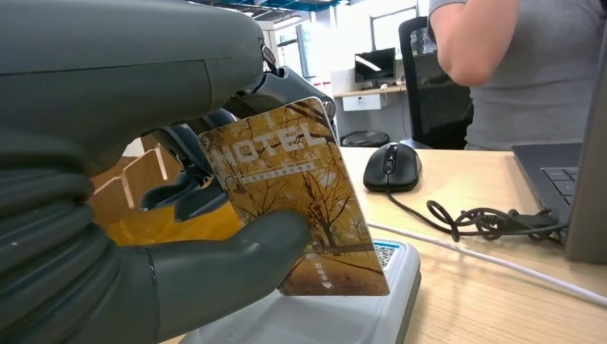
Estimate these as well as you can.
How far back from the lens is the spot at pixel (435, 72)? About 0.771 meters.
